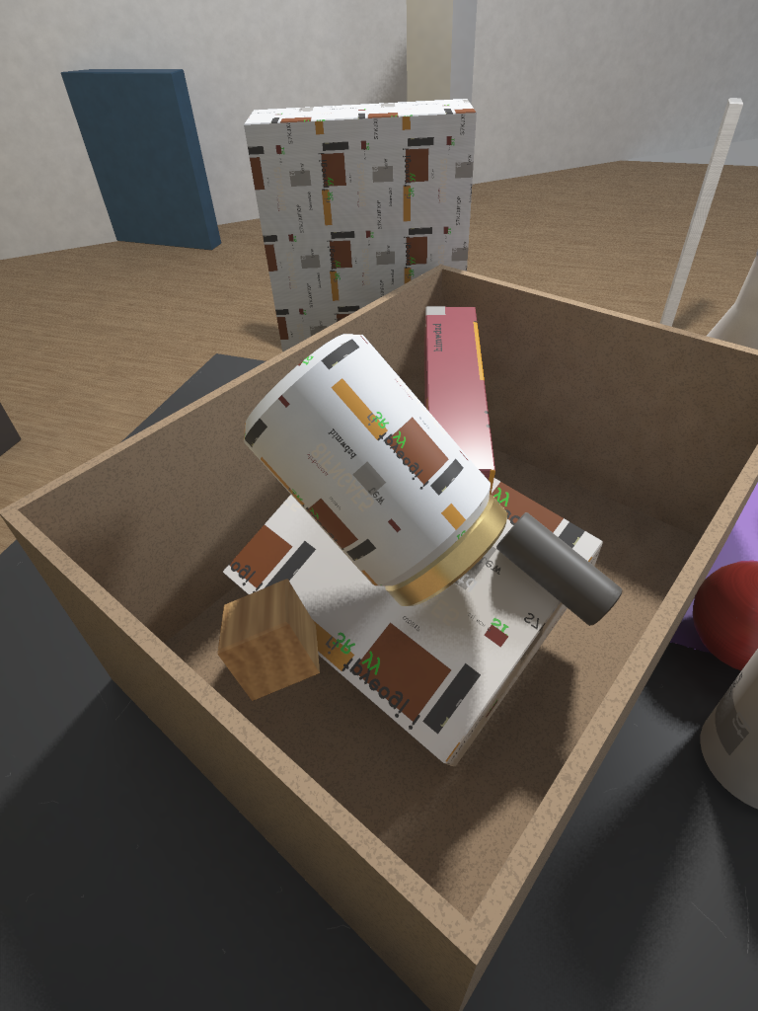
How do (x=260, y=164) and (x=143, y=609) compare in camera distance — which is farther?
(x=260, y=164)

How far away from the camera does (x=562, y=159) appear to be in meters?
3.96

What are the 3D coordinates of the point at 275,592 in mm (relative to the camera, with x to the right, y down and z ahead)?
(-59, 50, 338)

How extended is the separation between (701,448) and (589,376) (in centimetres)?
10.2

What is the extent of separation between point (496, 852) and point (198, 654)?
242mm

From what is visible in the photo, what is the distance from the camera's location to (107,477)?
34.6 cm

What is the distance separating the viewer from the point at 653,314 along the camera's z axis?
244.8 cm

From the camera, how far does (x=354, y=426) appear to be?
10.68 inches

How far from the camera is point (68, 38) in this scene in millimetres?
2753

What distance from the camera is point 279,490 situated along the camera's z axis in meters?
0.47

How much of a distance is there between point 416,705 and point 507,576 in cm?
9.3

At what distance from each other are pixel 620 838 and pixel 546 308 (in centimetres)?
37.6

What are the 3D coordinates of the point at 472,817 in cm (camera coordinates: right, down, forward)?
(5.5, 18.5, 34.8)

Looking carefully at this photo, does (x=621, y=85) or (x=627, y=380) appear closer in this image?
(x=627, y=380)

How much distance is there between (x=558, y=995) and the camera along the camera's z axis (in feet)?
0.95

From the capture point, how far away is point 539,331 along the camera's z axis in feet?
1.61

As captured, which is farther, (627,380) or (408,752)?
(627,380)
